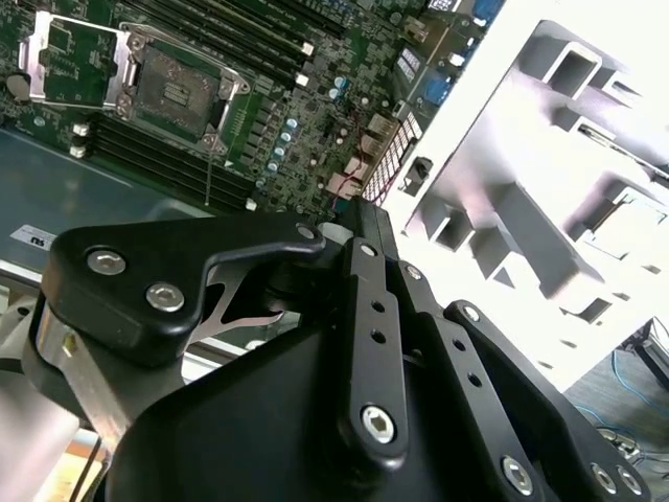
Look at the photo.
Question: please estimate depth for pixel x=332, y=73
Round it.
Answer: Estimated at 12 in.

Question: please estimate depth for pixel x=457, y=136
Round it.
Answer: Estimated at 7 in.

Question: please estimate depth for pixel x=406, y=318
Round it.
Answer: Estimated at 4 in.

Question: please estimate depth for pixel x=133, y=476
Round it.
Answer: Estimated at 2 in.

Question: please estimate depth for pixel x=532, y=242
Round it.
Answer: Estimated at 12 in.

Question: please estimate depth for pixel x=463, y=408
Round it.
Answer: Estimated at 3 in.

